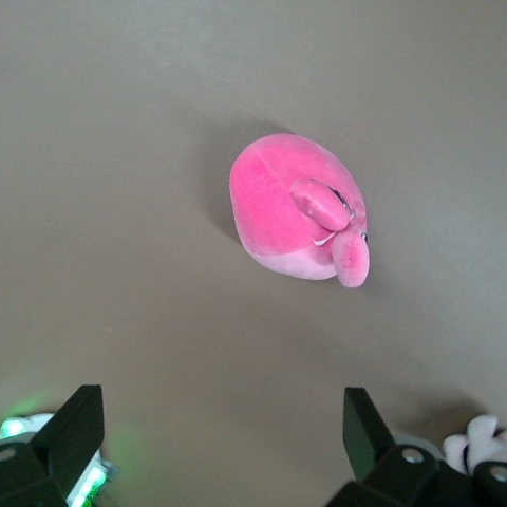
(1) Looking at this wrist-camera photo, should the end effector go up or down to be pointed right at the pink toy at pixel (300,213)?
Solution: up
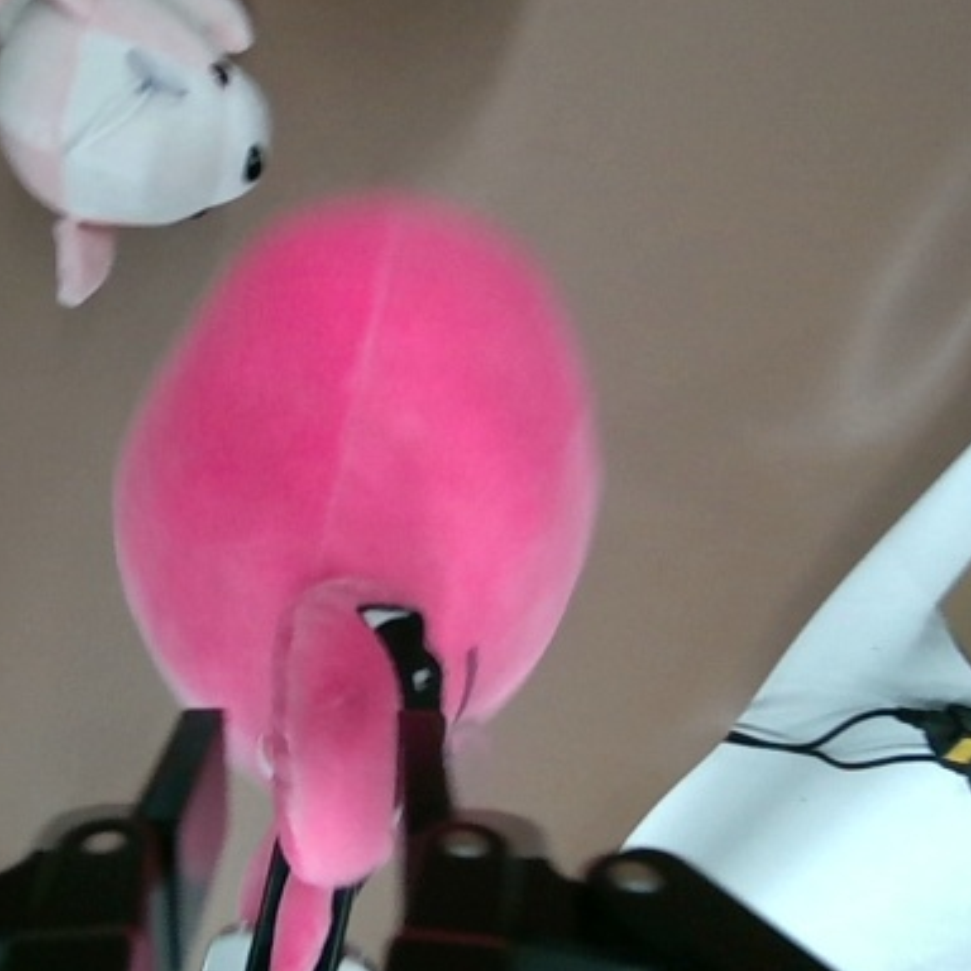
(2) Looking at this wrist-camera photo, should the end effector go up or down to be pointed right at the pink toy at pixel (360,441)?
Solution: up
